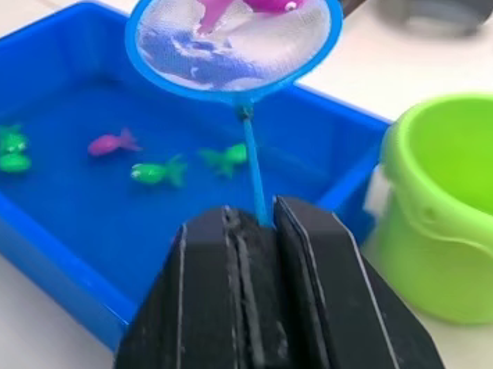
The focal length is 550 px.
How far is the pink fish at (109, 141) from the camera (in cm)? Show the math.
Real size ≈ 3.3 cm
Opposite edges: (90, 145), (135, 138)
Size in the image = sqrt((135 - 90)^2 + (145 - 138)^2) = 46 px
Distance from the camera = focal length * real size / size in the image = 550 * 3.3 / 46 = 39.5 cm
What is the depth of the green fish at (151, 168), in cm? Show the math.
Real size ≈ 3.4 cm
Opposite edges: (133, 167), (184, 171)
Size in the image = sqrt((184 - 133)^2 + (171 - 167)^2) = 51 px
Distance from the camera = focal length * real size / size in the image = 550 * 3.4 / 51 = 36.7 cm
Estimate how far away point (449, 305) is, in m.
0.28
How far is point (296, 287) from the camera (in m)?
0.07
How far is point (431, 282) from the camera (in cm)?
27.4
